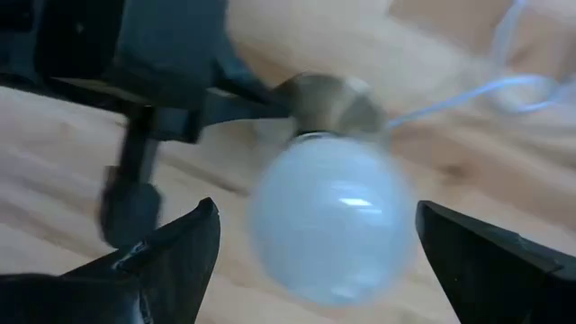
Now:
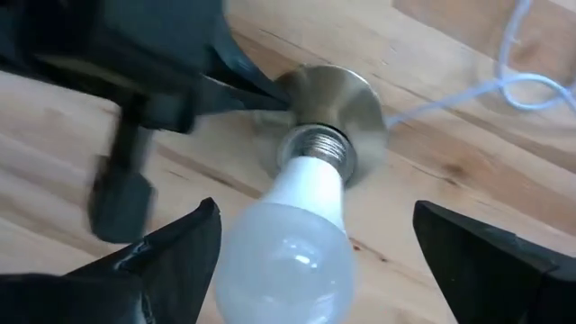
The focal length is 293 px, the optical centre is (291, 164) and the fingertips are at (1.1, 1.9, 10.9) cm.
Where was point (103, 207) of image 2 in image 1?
[112, 214]
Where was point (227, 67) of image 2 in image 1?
[230, 79]
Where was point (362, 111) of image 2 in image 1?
[360, 116]
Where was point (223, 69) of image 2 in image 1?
[227, 81]
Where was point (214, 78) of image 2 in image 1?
[218, 90]
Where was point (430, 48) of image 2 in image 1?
[426, 54]
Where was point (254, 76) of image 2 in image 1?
[255, 86]
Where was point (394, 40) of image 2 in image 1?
[390, 49]
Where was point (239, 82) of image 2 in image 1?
[242, 92]
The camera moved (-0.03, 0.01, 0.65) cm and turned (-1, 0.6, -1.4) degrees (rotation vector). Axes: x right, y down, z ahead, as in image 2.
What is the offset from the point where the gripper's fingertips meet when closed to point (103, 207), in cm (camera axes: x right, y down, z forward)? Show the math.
In image 1: (112, 214)
Lens distortion: small
Corrected for the turn = (112, 214) rotated by (1, -0.6, 1.4) degrees = (107, 205)
Parallax in x = 107 - 103 = 4 px, too small to triangulate
Depth by eye ~ 12.4 cm
Right of the camera = (x - centre x) * depth / focal length = (103 - 291) * 12.4 / 293 = -8.0 cm
Down from the camera = (y - centre y) * depth / focal length = (207 - 164) * 12.4 / 293 = 1.8 cm
From the fingertips = (right, down, depth) - fingertips = (-8.0, 1.8, 12.4) - (1.1, 1.9, 10.9) = (-9.1, -0.1, 1.5) cm
Between the fingers? no
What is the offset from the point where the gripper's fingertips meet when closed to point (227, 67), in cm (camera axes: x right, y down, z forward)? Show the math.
In image 1: (230, 79)
Lens distortion: small
Corrected for the turn = (230, 79) rotated by (1, -0.6, 1.4) degrees = (229, 72)
Parallax in y = 72 - 67 = 5 px, too small to triangulate
Depth by eye ~ 15.8 cm
Right of the camera = (x - centre x) * depth / focal length = (227 - 291) * 15.8 / 293 = -3.5 cm
Down from the camera = (y - centre y) * depth / focal length = (67 - 164) * 15.8 / 293 = -5.2 cm
From the fingertips = (right, down, depth) - fingertips = (-3.5, -5.2, 15.8) - (1.1, 1.9, 10.9) = (-4.6, -7.1, 4.9) cm
Between the fingers? no
